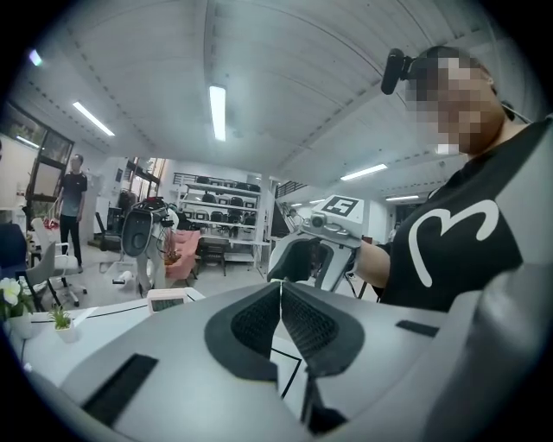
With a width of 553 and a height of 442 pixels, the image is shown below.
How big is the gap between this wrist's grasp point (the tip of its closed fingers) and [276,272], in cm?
4.4

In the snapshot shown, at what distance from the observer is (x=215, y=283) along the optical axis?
1.942 meters

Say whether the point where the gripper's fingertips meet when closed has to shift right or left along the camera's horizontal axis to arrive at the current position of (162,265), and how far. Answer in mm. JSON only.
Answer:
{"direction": "left", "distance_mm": 1388}

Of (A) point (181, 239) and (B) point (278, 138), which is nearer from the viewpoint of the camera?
(A) point (181, 239)

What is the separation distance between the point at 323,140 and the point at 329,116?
463 mm

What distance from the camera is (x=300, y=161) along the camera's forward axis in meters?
3.107

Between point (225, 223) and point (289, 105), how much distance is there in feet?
8.664

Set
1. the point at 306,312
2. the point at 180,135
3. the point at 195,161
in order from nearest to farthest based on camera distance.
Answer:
1. the point at 306,312
2. the point at 180,135
3. the point at 195,161

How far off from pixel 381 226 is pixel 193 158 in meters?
6.426

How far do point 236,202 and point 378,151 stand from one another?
3402 millimetres

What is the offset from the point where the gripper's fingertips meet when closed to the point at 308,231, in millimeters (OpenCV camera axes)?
(43, -34, 106)

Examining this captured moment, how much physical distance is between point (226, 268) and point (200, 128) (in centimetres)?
300.7

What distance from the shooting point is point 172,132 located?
202.7cm

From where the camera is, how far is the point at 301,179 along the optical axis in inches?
164.50

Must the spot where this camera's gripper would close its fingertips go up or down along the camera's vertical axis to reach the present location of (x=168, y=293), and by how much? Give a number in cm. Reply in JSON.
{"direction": "down", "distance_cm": 19.1}

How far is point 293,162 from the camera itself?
3.062 meters

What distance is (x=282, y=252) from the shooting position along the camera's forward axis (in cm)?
17.9

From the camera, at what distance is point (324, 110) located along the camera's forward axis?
5.129ft

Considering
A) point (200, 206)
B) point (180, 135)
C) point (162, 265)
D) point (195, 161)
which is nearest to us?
point (162, 265)

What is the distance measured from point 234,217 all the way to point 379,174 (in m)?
4.062

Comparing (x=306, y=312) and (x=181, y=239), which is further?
(x=181, y=239)

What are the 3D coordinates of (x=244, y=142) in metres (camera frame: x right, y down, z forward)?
(-0.739, -1.722, 2.564)

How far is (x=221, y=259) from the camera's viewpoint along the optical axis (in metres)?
2.658

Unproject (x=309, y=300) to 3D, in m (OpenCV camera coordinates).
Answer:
(0.021, 0.054, 0.078)

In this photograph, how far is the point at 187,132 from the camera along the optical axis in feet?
6.951

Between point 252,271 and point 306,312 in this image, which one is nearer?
point 306,312

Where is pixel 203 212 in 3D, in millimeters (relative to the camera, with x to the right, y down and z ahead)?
(-1797, -181, 2869)
